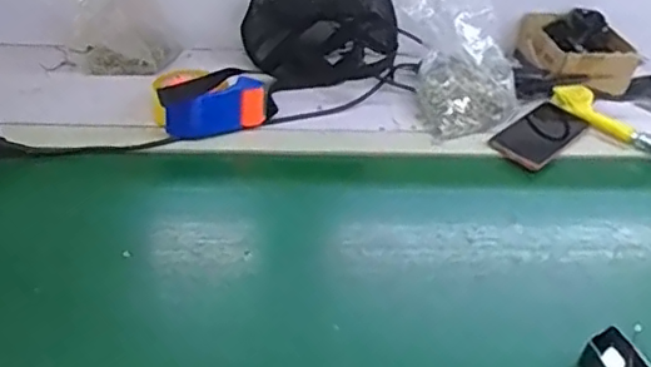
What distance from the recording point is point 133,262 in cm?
75.7

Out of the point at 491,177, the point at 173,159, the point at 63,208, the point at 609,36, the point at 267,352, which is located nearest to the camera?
the point at 267,352

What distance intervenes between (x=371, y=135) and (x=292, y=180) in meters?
0.169

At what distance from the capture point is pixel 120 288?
721 mm

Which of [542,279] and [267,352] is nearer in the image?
[267,352]

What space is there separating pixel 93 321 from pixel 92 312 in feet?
0.038

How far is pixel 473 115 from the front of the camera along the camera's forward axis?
41.51 inches

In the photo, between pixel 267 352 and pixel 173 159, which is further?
pixel 173 159

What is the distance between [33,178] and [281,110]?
1.179 ft

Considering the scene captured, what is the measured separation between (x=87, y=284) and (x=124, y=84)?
16.89 inches

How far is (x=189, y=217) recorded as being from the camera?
0.817m

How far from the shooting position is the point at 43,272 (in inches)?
28.46

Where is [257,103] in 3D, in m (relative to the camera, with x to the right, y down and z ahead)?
(-0.096, -0.111, 0.964)

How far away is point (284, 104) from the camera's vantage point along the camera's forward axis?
1026 mm

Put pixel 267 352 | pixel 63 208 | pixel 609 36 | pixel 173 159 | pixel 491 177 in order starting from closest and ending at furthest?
1. pixel 267 352
2. pixel 63 208
3. pixel 173 159
4. pixel 491 177
5. pixel 609 36

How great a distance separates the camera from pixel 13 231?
76.2cm

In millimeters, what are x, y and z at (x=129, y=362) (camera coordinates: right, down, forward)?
(-185, 167, 656)

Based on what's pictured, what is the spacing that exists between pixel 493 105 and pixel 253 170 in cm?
37.8

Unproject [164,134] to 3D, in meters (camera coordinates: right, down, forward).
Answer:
(-0.219, -0.065, 0.928)

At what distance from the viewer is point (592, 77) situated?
3.706 feet

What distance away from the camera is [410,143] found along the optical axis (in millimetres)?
1027

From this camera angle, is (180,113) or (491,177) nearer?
(180,113)

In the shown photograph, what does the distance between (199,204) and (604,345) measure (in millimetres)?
445
